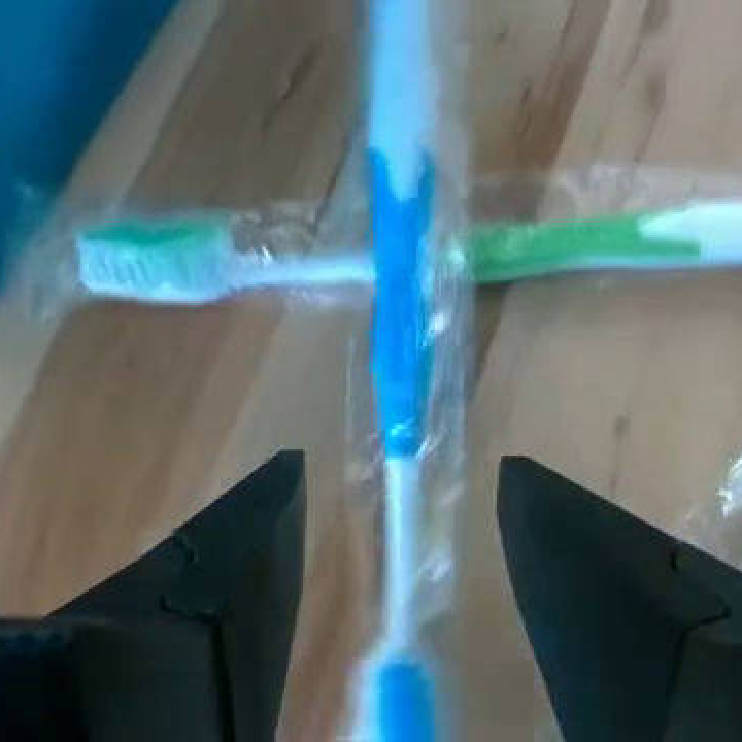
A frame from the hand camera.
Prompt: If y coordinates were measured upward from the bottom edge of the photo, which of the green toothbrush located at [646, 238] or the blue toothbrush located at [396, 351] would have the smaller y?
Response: The blue toothbrush.

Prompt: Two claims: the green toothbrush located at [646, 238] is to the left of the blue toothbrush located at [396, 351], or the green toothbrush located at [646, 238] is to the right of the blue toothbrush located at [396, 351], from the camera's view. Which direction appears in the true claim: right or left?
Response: Right.

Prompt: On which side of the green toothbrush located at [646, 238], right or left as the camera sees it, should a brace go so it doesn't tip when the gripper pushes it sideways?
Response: Right.

